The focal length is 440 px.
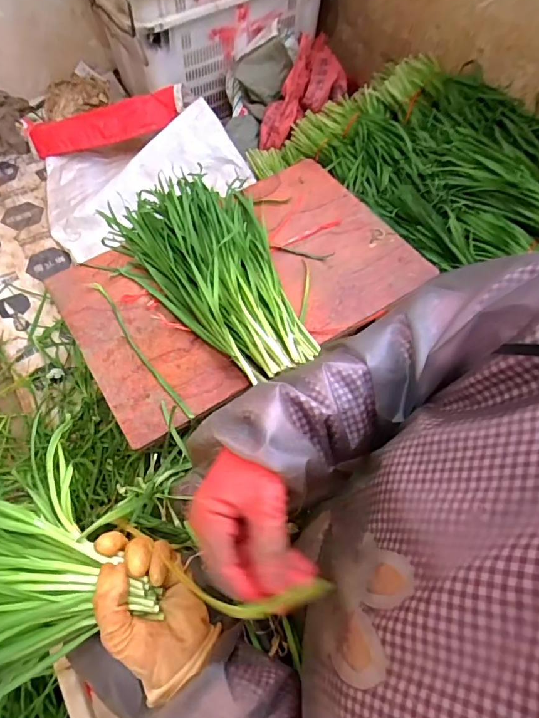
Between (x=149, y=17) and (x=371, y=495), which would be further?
(x=149, y=17)

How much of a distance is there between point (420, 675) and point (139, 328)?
631 mm

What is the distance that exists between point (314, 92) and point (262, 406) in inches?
59.08

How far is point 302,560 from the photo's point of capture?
13.14 inches

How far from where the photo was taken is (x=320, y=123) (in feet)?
4.788

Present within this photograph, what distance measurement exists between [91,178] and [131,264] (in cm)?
93.6

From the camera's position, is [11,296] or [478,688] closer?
[478,688]

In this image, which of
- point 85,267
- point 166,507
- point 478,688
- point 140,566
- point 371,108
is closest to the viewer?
point 478,688

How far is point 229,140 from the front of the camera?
4.604 feet

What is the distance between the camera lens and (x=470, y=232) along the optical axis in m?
1.158

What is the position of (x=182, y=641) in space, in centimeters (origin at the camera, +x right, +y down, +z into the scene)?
(-7.0, 22.6, 33.9)

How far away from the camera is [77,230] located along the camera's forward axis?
135.6cm

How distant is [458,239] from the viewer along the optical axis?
3.738 ft

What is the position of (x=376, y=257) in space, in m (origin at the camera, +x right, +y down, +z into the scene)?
(0.191, -0.182, 0.841)

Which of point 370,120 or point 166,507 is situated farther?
point 370,120

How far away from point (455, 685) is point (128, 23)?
171.6cm

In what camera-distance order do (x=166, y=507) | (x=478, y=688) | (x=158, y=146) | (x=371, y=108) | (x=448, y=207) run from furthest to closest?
(x=371, y=108) > (x=158, y=146) > (x=448, y=207) > (x=166, y=507) > (x=478, y=688)

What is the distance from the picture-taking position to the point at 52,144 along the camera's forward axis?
5.000 feet

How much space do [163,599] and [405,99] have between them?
5.177 feet

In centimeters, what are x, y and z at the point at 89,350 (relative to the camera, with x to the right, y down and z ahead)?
(-30.0, -1.3, 71.6)

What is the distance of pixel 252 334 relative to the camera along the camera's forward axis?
2.252 ft

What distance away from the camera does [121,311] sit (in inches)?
29.97

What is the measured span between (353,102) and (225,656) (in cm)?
154.6
